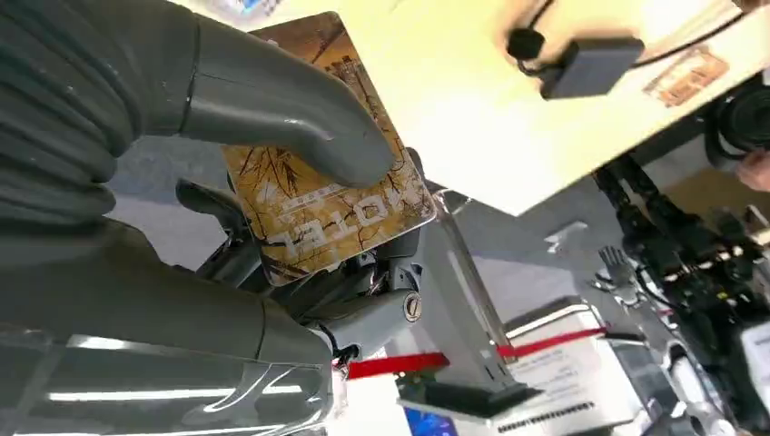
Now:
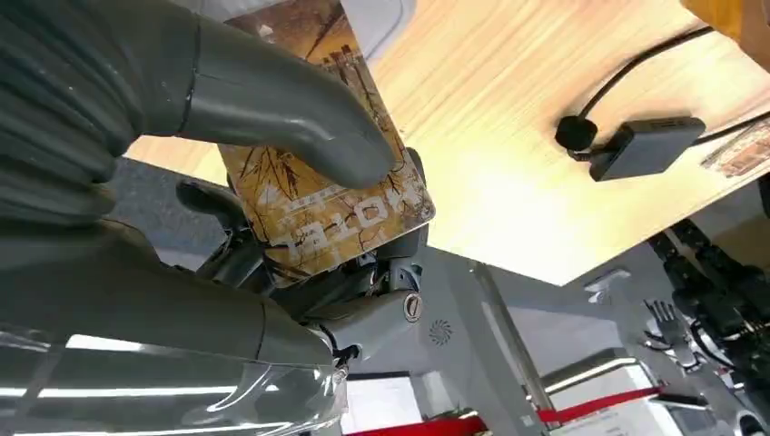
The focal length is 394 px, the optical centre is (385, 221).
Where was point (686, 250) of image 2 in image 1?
[637, 199]
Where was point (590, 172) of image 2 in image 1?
[541, 90]
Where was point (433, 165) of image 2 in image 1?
[391, 75]
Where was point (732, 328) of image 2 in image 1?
[670, 269]
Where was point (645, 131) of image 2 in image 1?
[589, 48]
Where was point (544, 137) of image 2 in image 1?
[497, 49]
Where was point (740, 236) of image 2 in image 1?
[686, 189]
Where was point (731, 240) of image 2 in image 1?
[677, 192]
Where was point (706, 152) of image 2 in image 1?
[647, 77]
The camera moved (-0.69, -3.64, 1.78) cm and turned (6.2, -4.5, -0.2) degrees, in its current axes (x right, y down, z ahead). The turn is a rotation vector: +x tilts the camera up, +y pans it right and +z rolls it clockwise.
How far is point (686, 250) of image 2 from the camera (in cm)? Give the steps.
Match in image 1: (637, 199)
Lens distortion: small
With the camera's turn undone = (637, 199) rotated by (-6.2, 4.5, 0.2) degrees = (683, 243)
Disparity in y = 243 - 250 = -7 px, too small to triangulate
Estimated depth ≈ 187.9 cm
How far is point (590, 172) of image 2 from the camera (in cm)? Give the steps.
Match in image 1: (541, 90)
Lens distortion: small
With the camera's turn undone = (541, 90) rotated by (-6.2, 4.5, 0.2) degrees = (573, 133)
Disparity in y = 133 - 172 = -39 px
Pixels from centre = 133 - 221 = -88 px
Depth = (focal length × move down - pixels from centre × move ahead) / disparity = (394 × (-3.64) - (-88) × 1.78) / (-39) = (-1434.16 - (-156.64)) / (-39) = -1277.52 / (-39) = 32.8 cm
